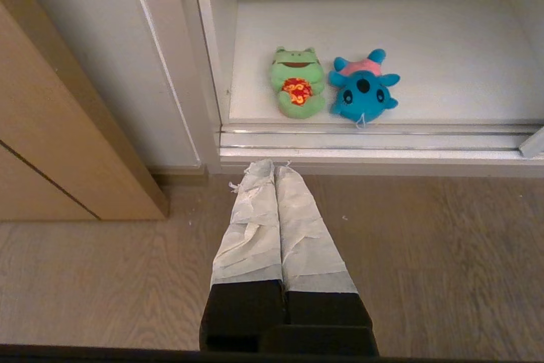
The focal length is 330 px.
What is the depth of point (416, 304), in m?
0.67
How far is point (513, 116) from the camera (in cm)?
76.3
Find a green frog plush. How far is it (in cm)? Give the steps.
Position in the image: (296, 69)
Opposite edges: (296, 51), (298, 118)
Apparent size = sqrt((298 - 296)^2 + (118 - 51)^2) = 67 px
Physical size ≈ 16.2 cm
Distance from the camera = focal length * physical size / apparent size = 330 * 16.2 / 67 = 79.8 cm
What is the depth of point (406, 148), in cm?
75.9
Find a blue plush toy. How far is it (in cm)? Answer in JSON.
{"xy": [363, 100], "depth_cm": 70.6}
